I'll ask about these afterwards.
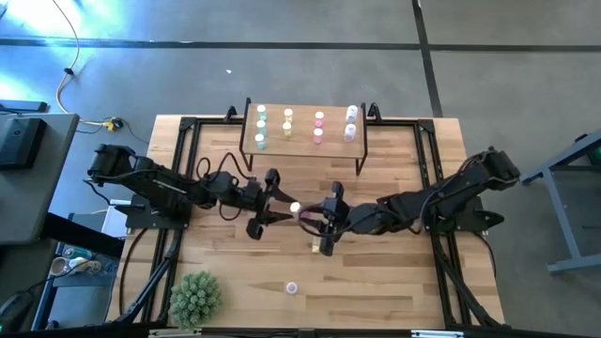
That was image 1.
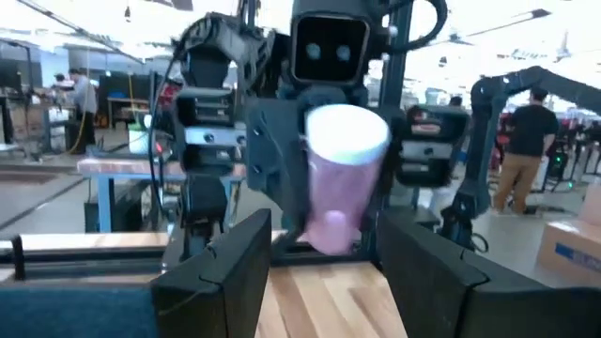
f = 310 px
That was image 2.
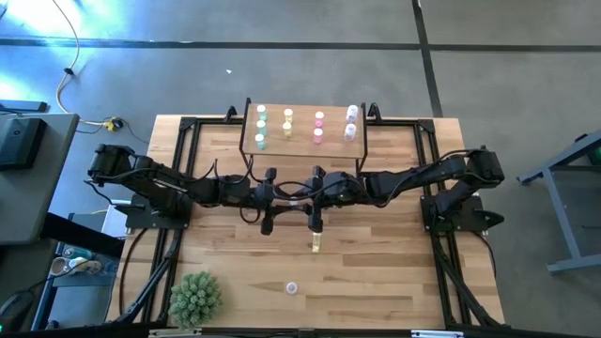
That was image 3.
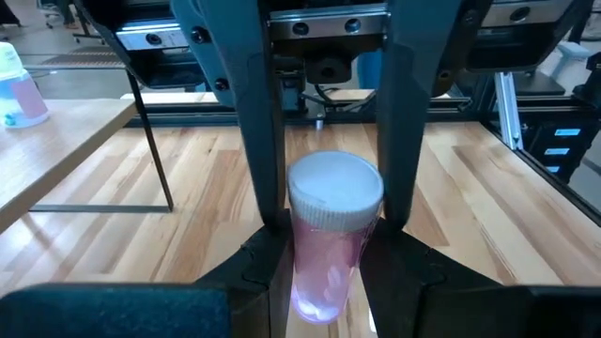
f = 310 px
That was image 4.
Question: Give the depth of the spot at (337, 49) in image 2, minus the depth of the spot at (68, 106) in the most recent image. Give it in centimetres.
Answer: -10

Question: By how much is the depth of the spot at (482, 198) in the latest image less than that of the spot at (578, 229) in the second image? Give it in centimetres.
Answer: 203

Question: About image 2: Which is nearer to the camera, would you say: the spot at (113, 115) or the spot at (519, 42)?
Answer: spot at (519, 42)

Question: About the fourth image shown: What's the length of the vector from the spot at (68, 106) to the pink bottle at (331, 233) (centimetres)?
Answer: 32

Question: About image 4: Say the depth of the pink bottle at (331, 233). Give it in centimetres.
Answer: 8

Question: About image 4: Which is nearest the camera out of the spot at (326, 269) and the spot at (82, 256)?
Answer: spot at (326, 269)

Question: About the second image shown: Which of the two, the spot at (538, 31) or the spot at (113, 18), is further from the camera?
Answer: spot at (113, 18)

